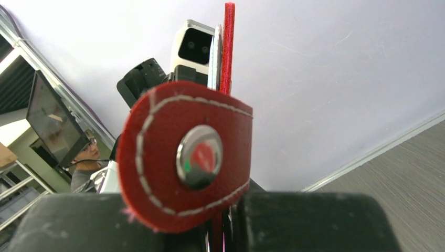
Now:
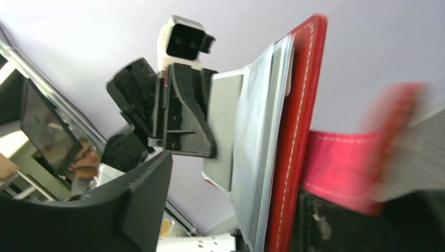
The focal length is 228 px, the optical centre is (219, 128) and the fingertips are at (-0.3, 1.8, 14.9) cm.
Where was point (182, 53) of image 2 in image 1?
[194, 56]
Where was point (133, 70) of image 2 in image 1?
[143, 70]
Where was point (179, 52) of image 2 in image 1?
[191, 56]
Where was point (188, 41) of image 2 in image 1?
[200, 45]
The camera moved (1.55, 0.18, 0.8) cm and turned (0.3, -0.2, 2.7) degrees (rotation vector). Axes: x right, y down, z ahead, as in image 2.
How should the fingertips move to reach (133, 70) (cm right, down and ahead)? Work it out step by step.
In image 1: (143, 70)
Lens distortion: small, but the point shifts too little to triangulate reliably
Depth by eye ≈ 31.5 cm
Right of the camera ≈ -12.1 cm
Down from the camera ≈ -8.1 cm
Offset = (right, down, depth) - fingertips = (-12.1, -8.1, 31.5) - (-0.3, 1.8, 14.9) = (-11.8, -9.9, 16.6) cm
Is that point where the fingertips would close? no
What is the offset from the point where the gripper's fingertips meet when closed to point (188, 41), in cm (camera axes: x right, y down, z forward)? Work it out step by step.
In image 1: (200, 45)
Lens distortion: small
With the camera's turn undone = (200, 45) rotated by (-0.3, 0.2, -2.7) degrees = (197, 47)
Disparity in x = 197 - 188 = 9 px, too small to triangulate
Depth by eye ≈ 26.8 cm
Right of the camera ≈ -3.7 cm
Down from the camera ≈ -10.4 cm
Offset = (right, down, depth) - fingertips = (-3.7, -10.4, 26.8) - (-0.3, 1.8, 14.9) = (-3.4, -12.2, 11.9) cm
Is that point where the fingertips would close? no
